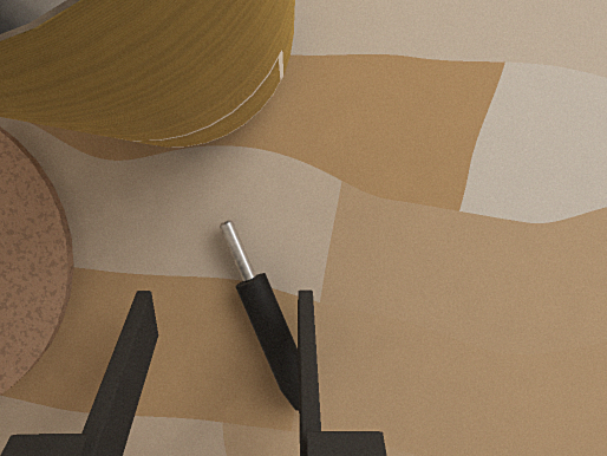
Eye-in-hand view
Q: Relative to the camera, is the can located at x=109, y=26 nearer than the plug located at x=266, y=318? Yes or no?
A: yes
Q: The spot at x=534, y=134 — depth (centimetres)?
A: approximately 15.5 centimetres
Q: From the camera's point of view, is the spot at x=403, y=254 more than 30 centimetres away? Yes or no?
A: no
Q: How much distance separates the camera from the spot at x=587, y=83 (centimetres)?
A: approximately 15.3 centimetres
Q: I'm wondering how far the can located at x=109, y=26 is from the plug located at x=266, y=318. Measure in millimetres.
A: approximately 115 millimetres
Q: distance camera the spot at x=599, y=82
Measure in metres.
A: approximately 0.153 metres
